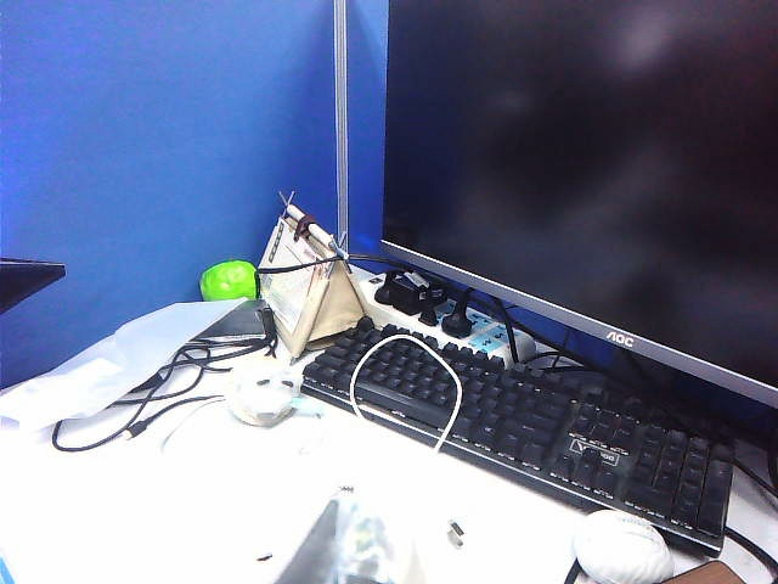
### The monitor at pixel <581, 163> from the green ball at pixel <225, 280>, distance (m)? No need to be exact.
0.48

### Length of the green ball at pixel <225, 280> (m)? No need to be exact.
0.07

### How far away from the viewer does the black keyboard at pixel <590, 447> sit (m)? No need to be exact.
0.52

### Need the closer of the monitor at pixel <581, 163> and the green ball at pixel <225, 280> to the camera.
monitor

